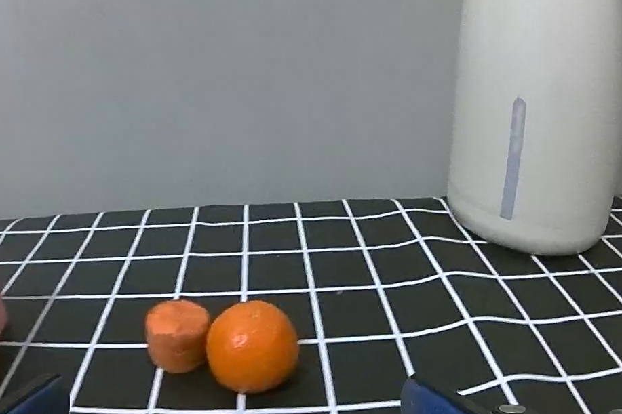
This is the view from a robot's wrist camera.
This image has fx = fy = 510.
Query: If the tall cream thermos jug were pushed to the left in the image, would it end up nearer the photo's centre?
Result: yes
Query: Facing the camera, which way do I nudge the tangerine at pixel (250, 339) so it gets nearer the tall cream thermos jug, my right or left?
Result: left
